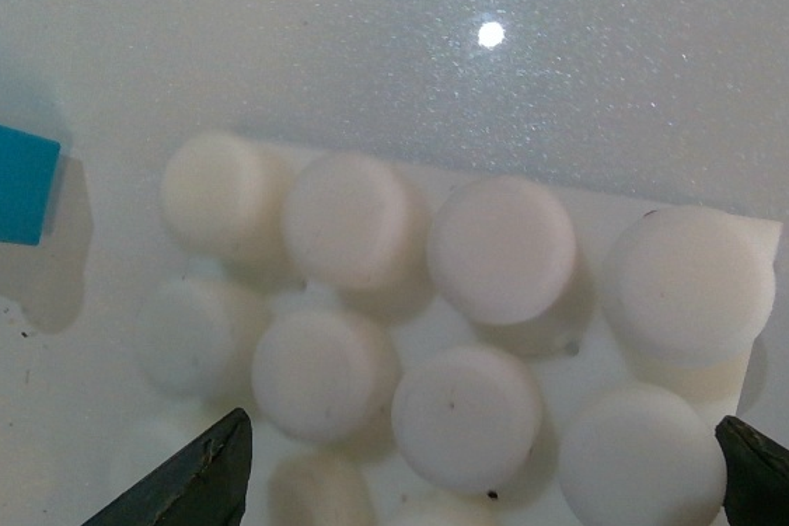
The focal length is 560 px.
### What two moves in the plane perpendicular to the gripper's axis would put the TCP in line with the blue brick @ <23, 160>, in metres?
0.124 m to the left and 0.029 m up

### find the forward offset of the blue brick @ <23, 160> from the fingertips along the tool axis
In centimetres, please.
7.9 cm

